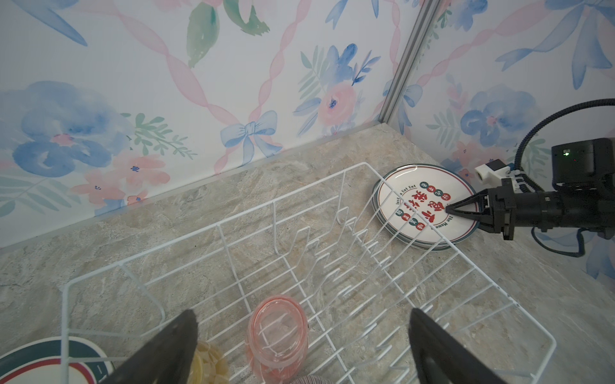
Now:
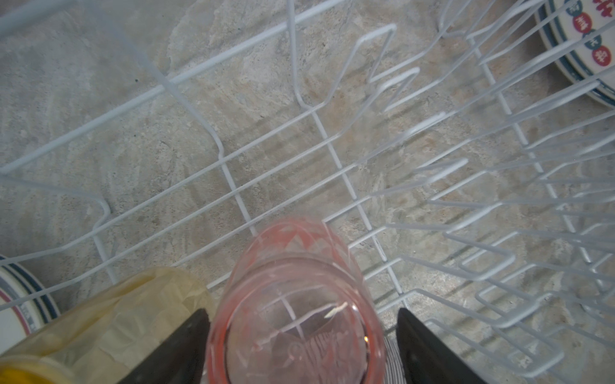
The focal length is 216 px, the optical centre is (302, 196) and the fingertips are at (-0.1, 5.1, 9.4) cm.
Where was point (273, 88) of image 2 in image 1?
[263, 247]
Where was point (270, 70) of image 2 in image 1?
[262, 239]
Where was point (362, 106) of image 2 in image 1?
[306, 253]
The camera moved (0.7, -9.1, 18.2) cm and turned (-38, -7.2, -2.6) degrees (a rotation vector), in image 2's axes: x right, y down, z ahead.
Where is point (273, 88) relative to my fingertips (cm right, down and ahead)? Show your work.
Match in image 1: (263, 247)
Lens distortion: small
With the camera's turn undone = (263, 247) rotated by (38, 7.2, 2.6) degrees = (291, 95)
Disparity in x = 291 − 273 = 18 px
Pixels from centre = 291 − 302 = -11 px
Depth = (focal length × move right − pixels from centre × move ahead) ÷ disparity = (216 × 0.7 − (-11) × 18.2) ÷ 18 = (151.2 − (-200.2)) ÷ 18 = 351.4 ÷ 18 = 19.5 cm
Right of the camera ≈ -2.7 cm
Down from the camera ≈ -9.2 cm
From the fingertips = (right, down, depth) − fingertips = (-2.7, -9.2, 19.5) − (-0.1, 5.1, 9.4) = (-2.6, -14.3, 10.1) cm
Between the fingers? no
